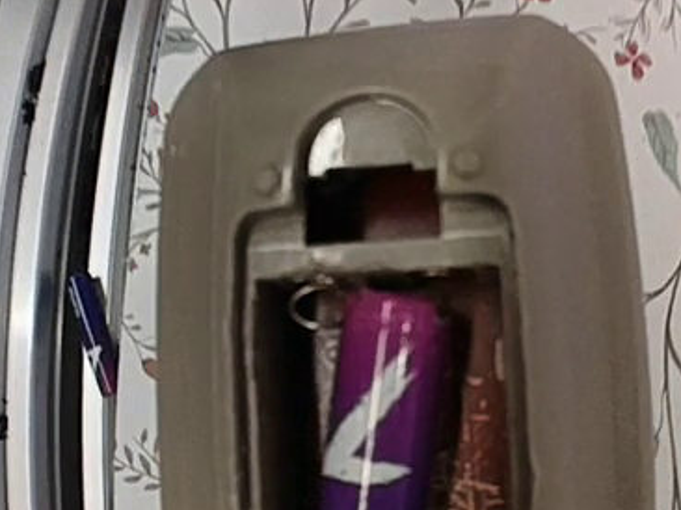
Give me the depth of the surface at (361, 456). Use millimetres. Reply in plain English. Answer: In camera coordinates, the surface at (361, 456) has a depth of 51mm.
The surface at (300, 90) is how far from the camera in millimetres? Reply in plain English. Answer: The surface at (300, 90) lies at roughly 58mm from the camera.
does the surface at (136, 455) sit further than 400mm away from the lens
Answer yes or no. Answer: no
